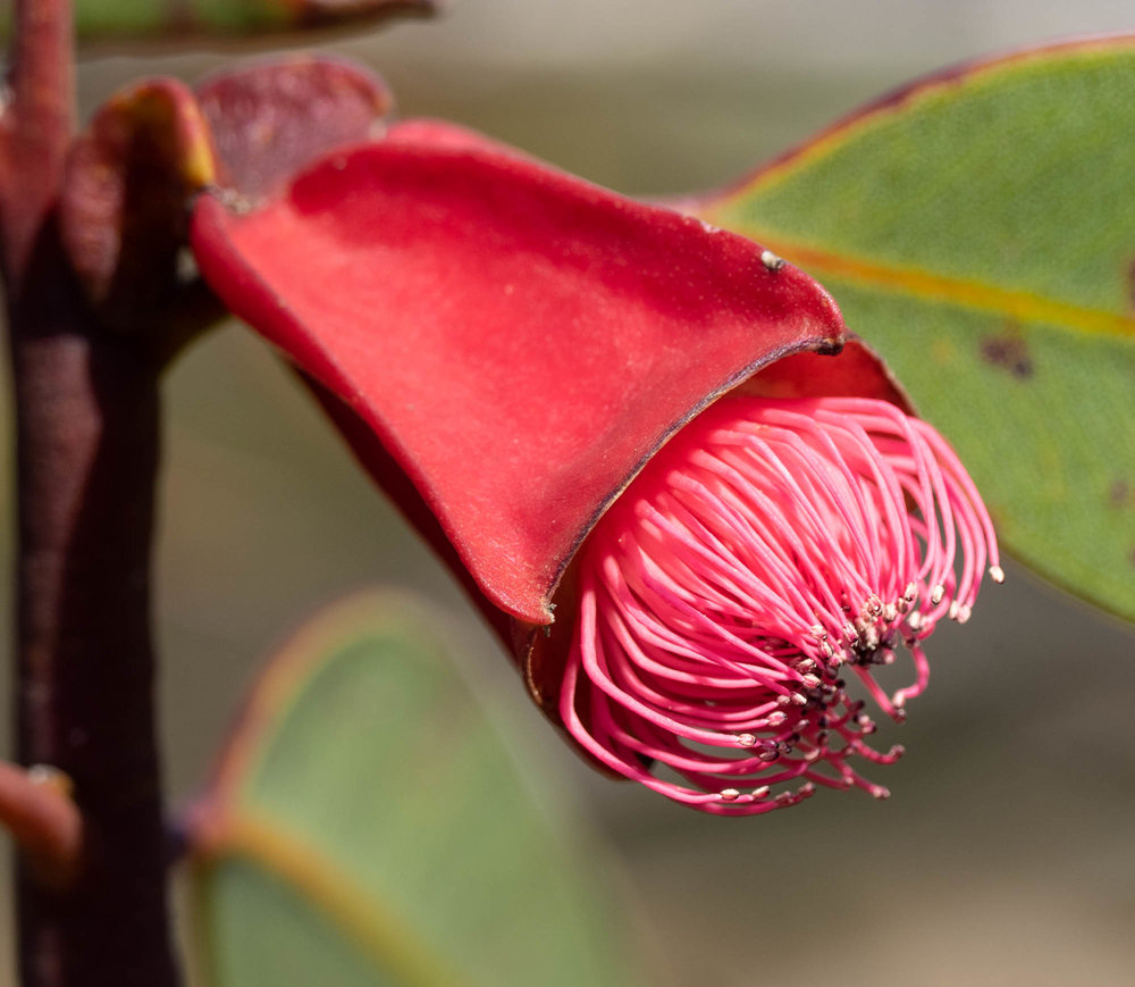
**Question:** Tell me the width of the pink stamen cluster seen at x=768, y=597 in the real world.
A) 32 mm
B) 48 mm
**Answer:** A) 32 mm

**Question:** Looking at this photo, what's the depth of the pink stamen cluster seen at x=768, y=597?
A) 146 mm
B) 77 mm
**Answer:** A) 146 mm

